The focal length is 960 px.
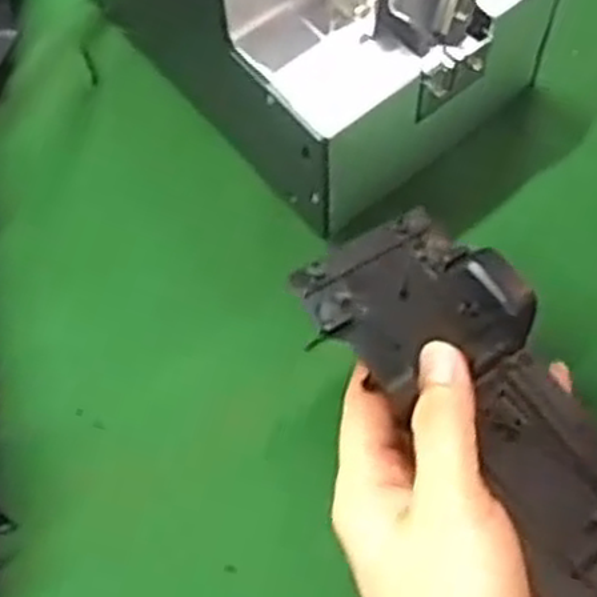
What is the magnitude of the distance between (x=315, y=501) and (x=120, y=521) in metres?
0.072

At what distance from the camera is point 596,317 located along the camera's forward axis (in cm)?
39.3

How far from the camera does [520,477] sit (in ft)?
1.068

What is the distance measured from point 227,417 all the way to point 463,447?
0.358 feet

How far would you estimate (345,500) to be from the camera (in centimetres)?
31.9

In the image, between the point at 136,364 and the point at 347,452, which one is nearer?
the point at 347,452

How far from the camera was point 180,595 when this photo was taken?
0.352 meters

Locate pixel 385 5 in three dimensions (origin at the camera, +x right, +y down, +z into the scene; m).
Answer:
(0.031, -0.104, 0.336)

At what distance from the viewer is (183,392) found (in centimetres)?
38.2

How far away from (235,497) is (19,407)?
0.090 m

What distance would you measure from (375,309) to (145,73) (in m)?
0.176

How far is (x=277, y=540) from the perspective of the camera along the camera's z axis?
35.9 cm

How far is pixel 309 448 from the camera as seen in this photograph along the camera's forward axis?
0.369m

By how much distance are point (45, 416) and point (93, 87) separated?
15.2cm

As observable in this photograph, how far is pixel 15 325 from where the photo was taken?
38.9 centimetres

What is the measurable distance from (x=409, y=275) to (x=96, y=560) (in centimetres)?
15.2

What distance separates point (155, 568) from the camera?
356 millimetres

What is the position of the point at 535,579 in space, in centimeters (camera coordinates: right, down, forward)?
(7.5, 8.8, 30.5)

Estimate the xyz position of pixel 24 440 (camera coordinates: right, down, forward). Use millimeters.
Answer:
(-102, 53, 373)
